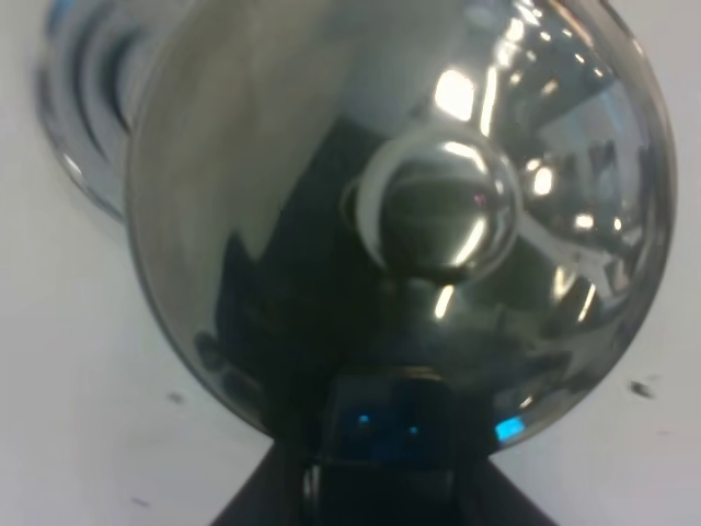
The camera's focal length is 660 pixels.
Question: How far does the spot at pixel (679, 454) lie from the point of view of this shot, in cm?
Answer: It's roughly 20.9cm from the lens.

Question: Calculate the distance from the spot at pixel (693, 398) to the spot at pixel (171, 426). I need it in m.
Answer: Approximately 0.193m.

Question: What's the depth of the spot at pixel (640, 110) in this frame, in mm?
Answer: I'd estimate 177mm.

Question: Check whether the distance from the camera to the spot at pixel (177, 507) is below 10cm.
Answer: No.

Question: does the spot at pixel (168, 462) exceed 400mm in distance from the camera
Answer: No.

